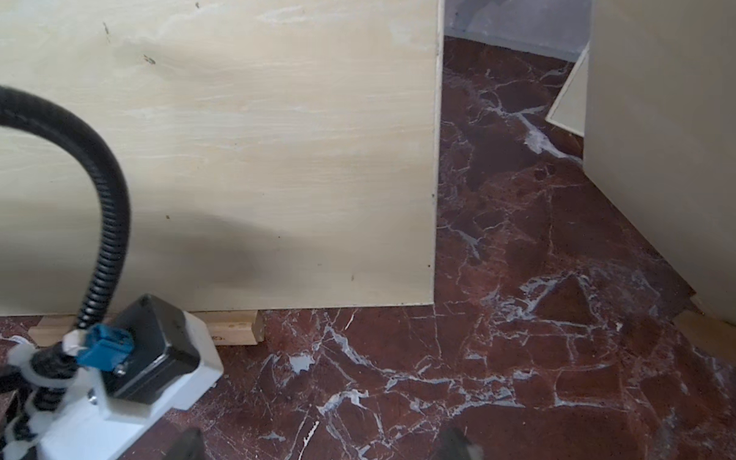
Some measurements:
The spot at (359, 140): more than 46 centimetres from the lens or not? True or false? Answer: False
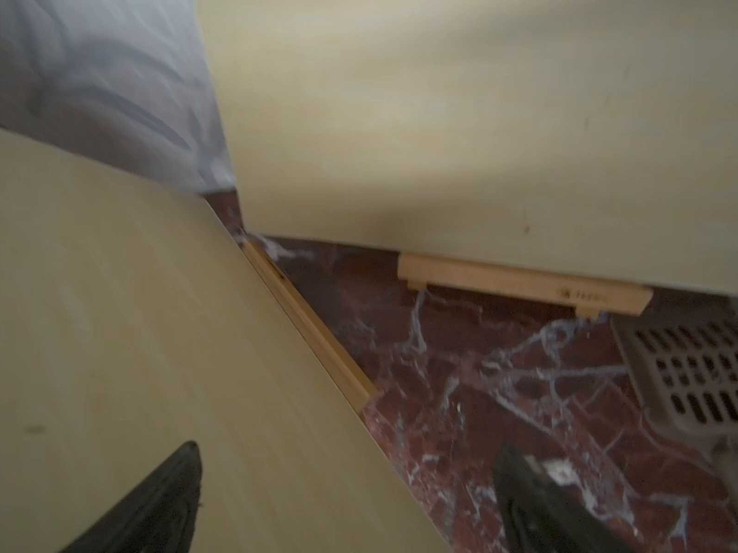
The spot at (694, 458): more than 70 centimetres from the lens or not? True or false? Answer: False
